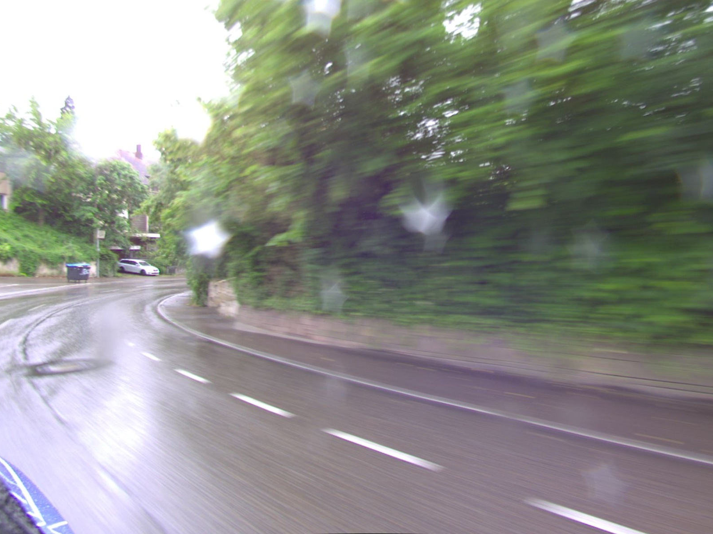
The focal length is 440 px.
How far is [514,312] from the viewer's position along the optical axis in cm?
618

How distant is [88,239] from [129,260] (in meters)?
7.85

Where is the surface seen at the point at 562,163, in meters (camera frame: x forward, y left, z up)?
(5.19, -2.45, 1.20)

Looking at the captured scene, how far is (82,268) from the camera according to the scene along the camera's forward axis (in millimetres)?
33834

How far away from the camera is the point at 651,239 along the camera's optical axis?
4925 mm

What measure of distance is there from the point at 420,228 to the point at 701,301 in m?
3.76

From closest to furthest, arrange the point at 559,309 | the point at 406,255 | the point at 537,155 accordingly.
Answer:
the point at 537,155 → the point at 559,309 → the point at 406,255

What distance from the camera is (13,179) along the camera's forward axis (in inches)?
1461

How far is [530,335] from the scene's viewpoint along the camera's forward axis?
20.0 ft

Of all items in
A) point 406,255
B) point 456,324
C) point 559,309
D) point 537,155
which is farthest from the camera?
point 406,255

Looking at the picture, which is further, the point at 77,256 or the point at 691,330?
the point at 77,256

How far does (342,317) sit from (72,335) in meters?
6.64

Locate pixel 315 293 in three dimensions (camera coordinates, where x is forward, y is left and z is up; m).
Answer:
(9.64, 0.87, -0.55)

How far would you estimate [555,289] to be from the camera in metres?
5.71

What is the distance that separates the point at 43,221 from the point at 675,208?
4827cm

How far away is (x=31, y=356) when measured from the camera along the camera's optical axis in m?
8.13

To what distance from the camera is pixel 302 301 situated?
990 centimetres

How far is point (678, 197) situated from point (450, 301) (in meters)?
3.27

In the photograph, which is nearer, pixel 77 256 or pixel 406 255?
pixel 406 255

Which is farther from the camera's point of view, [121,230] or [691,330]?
[121,230]

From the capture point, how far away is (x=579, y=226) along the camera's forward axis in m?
5.46

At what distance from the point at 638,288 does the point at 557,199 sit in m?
1.34

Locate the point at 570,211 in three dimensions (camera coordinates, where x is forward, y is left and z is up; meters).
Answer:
(5.40, -2.65, 0.67)
